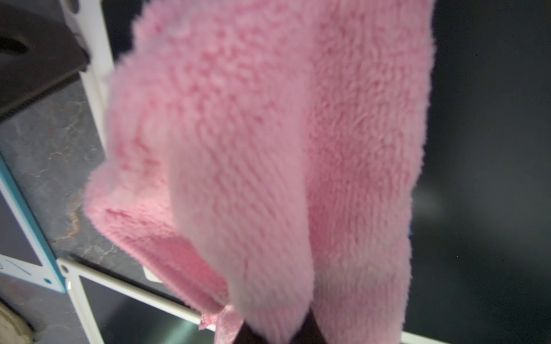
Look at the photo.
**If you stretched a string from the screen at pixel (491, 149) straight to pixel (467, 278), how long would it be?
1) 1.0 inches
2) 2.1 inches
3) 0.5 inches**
2

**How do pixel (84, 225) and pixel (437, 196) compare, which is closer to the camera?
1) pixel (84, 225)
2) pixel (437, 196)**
2

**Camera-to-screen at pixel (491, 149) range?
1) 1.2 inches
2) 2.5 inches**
2

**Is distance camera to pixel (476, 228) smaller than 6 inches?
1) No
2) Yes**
2

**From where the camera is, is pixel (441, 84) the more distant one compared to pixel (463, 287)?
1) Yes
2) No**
2

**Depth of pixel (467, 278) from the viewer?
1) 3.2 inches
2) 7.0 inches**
1

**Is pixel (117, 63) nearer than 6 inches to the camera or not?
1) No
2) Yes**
2

